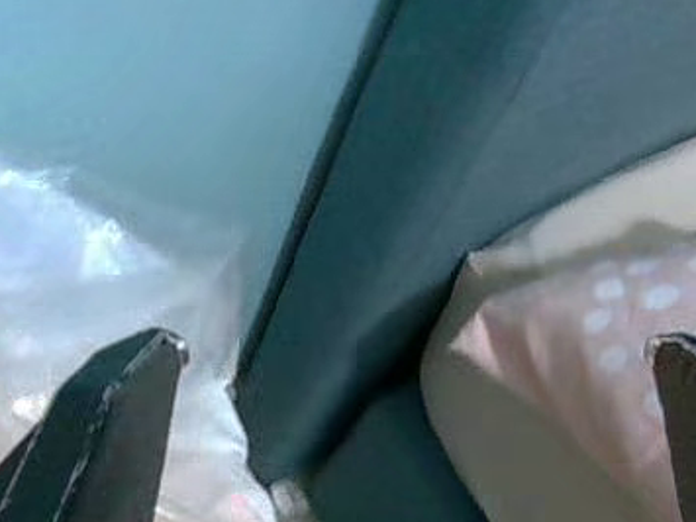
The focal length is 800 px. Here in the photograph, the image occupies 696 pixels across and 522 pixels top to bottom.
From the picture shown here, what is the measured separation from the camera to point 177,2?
1.190 ft

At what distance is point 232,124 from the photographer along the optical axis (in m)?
0.448

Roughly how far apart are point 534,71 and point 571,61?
25 mm

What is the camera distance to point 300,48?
0.432 metres

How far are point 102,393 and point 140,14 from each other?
0.302 meters

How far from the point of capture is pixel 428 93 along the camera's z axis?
17.17 inches

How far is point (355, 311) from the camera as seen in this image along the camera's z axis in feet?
1.933

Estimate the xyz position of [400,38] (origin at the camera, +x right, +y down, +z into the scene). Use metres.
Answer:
(0.029, -0.122, 0.438)

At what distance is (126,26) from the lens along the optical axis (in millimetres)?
355

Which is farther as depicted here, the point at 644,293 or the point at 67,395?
the point at 644,293

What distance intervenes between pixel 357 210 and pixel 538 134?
5.41 inches

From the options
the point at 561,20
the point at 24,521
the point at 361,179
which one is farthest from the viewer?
the point at 361,179

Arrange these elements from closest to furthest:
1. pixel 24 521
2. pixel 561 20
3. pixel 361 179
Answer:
pixel 24 521, pixel 561 20, pixel 361 179

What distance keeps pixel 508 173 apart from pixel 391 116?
0.078 meters

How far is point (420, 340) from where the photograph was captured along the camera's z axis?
637 mm

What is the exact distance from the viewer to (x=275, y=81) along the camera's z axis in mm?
441

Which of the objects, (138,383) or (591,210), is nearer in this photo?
(138,383)

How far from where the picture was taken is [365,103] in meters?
0.486

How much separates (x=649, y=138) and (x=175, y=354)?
520 millimetres

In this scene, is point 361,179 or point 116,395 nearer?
point 116,395

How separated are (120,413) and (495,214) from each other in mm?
451

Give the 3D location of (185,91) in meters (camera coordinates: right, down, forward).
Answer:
(-0.083, -0.086, 0.408)

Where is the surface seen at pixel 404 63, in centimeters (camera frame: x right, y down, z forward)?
(3.1, -10.9, 44.2)
